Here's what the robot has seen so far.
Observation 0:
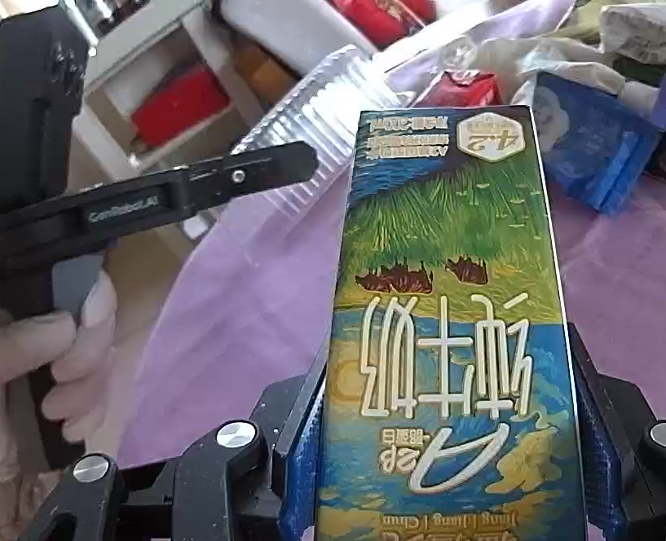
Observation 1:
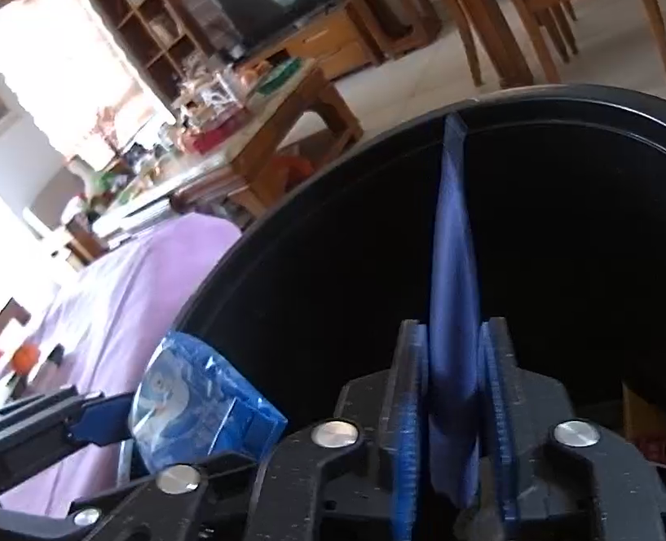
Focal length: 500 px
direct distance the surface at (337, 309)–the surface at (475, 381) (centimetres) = 20.3
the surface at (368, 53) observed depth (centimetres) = 319.9
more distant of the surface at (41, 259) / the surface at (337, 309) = surface at (41, 259)
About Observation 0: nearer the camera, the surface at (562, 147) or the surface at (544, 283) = surface at (544, 283)
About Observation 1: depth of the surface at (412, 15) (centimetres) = 296.5
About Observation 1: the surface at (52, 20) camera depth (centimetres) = 367.0
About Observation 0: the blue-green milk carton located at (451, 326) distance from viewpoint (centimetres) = 9.9
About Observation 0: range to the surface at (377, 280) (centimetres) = 10.7
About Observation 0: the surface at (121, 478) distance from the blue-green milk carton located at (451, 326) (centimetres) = 6.9
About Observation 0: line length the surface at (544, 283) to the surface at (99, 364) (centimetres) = 14.2
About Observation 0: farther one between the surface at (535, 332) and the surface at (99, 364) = surface at (99, 364)
